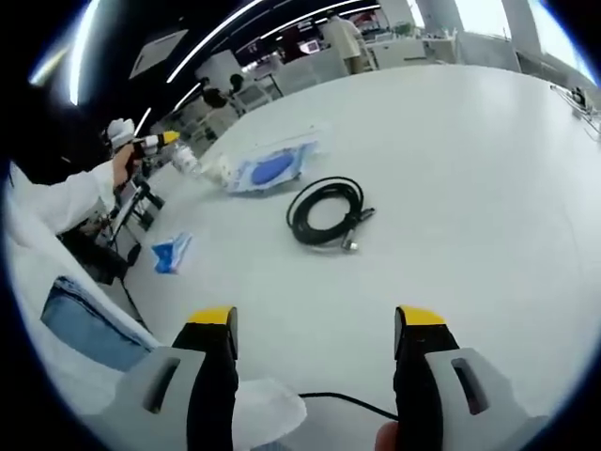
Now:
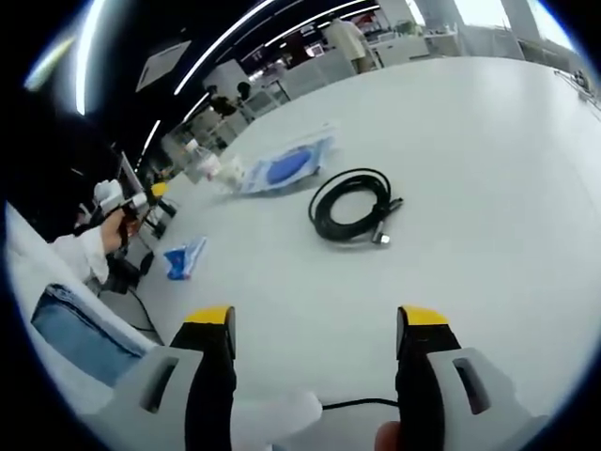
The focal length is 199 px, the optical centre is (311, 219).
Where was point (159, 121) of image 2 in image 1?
[149, 109]
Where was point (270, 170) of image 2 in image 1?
[255, 171]
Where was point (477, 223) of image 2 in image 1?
[443, 236]
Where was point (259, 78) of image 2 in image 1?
[253, 70]
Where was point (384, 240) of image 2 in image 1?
[353, 247]
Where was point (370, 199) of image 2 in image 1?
[344, 207]
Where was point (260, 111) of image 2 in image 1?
[251, 104]
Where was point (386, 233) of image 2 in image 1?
[355, 241]
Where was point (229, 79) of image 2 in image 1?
[222, 69]
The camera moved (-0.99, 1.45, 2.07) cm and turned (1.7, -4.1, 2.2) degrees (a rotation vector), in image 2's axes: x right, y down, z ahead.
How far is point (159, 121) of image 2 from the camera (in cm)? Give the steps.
Match in image 1: (149, 109)
Lens distortion: too large to triangulate
Depth by eye ≈ 371.7 cm
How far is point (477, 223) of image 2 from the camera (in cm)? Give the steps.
Match in image 1: (443, 236)
Lens distortion: too large to triangulate
Depth by eye ≈ 14.7 cm
